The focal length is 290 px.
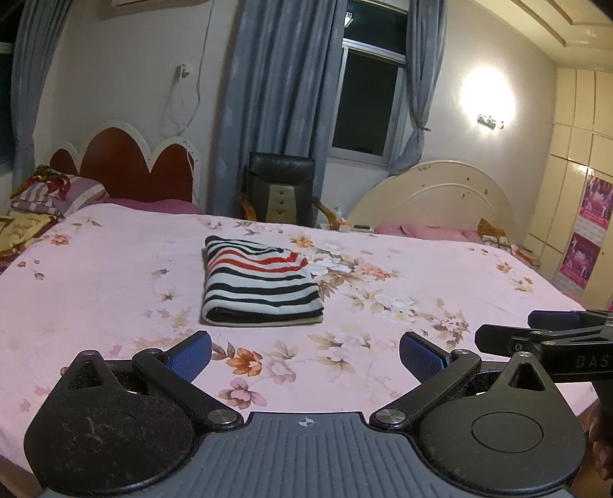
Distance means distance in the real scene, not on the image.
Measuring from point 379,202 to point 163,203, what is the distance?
166.1cm

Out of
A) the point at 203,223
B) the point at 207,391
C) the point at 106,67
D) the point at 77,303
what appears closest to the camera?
the point at 207,391

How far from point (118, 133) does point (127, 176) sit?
0.344 metres

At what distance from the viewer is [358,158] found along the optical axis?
7.022ft

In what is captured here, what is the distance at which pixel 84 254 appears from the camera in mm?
530

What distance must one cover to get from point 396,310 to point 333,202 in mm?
1729

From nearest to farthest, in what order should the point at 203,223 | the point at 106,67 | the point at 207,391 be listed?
1. the point at 207,391
2. the point at 203,223
3. the point at 106,67

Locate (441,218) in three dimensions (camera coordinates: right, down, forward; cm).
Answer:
(119.8, -43.1, 236.3)

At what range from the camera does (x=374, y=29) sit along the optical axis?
5.278 feet

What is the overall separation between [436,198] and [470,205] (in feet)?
1.349

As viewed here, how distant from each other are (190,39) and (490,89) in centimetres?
252.8

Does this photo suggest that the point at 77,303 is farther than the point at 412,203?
No

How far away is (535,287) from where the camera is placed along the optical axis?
835mm

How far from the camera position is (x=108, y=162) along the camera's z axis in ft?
5.480

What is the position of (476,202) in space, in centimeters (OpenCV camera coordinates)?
(158.2, -60.4, 233.1)

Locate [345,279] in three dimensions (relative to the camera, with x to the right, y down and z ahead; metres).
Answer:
(0.094, 0.033, 0.718)

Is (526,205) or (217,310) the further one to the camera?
(526,205)

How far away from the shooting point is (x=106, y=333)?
38.3 centimetres

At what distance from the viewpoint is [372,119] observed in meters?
2.030

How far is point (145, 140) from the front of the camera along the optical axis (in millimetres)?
1720

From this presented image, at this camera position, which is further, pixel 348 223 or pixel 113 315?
pixel 348 223

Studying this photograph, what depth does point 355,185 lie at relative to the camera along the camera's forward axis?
2222 millimetres

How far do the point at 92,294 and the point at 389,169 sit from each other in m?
2.211
